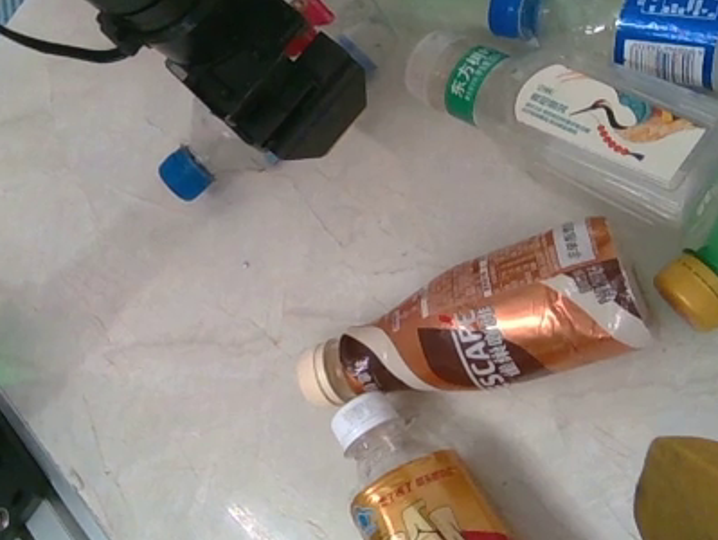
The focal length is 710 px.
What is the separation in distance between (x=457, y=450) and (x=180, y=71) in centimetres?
22.5

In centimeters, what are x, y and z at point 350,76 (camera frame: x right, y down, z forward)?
(-0.5, -9.3, 33.4)

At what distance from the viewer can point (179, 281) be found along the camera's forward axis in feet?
1.455

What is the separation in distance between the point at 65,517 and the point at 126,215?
197 mm

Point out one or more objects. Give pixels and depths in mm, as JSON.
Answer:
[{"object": "brown bottle", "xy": [499, 312], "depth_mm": 307}]

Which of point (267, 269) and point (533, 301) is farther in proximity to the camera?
point (267, 269)

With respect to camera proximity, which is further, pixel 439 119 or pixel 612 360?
pixel 439 119

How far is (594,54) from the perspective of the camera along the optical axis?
0.337 metres

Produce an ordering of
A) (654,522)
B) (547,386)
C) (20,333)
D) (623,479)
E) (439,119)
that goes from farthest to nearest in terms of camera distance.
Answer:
(20,333)
(439,119)
(547,386)
(623,479)
(654,522)

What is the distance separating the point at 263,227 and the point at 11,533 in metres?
0.246

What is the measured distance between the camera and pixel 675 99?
11.97 inches

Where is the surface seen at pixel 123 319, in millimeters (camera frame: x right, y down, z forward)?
(-154, 33, 451)

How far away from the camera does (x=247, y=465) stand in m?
0.391

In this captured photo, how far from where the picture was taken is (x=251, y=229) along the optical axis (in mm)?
434

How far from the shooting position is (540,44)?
36.4 centimetres

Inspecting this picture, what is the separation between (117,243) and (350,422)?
0.231m

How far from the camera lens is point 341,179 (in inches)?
16.55

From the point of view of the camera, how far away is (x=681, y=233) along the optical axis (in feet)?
0.990
